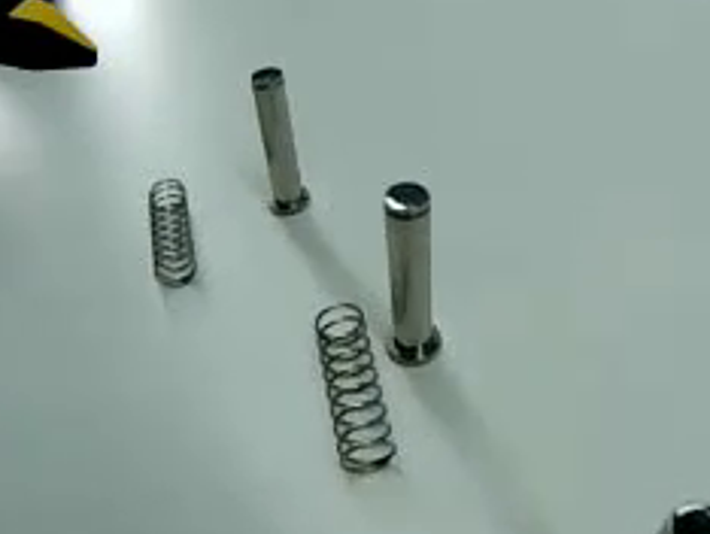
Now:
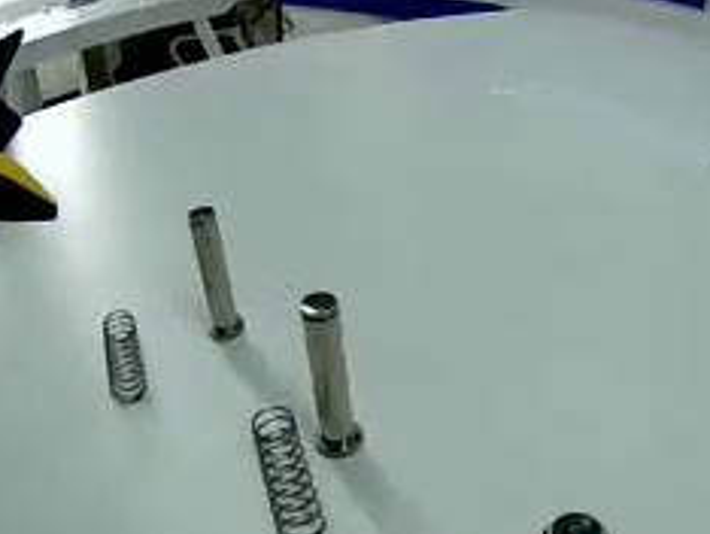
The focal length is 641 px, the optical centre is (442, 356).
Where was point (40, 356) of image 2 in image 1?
[82, 228]
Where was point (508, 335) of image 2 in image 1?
[603, 233]
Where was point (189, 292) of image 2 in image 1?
[249, 160]
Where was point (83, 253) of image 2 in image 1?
[131, 111]
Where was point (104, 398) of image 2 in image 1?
[149, 280]
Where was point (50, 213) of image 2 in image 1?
[89, 60]
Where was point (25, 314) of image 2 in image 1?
[68, 179]
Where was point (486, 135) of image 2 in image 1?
[581, 3]
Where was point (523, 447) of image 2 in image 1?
[615, 369]
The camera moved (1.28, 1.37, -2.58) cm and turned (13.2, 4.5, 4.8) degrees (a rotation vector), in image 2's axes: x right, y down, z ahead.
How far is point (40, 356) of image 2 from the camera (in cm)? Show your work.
In image 1: (82, 228)
Lens distortion: too large to triangulate
Estimated depth ≈ 26.2 cm
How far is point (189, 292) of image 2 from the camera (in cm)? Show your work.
In image 1: (249, 160)
Lens distortion: too large to triangulate
Estimated depth ≈ 30.1 cm
